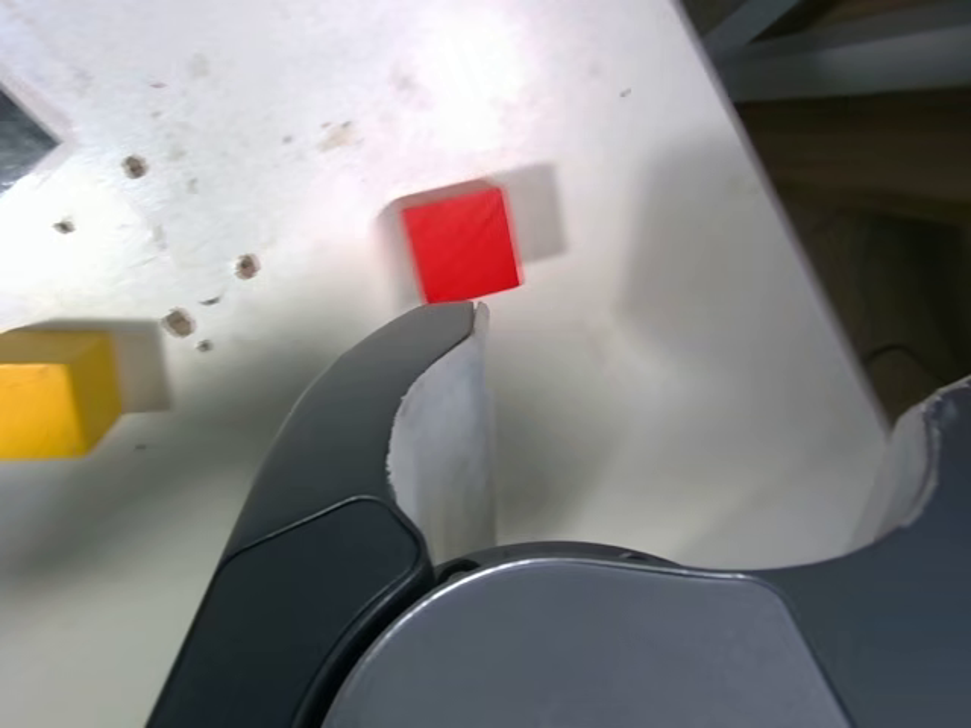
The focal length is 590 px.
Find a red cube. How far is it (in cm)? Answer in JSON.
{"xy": [460, 243], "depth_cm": 22.9}
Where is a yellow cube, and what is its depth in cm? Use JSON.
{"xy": [53, 395], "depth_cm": 22.0}
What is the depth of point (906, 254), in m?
1.040
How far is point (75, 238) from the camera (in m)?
0.235
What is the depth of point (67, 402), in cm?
22.2
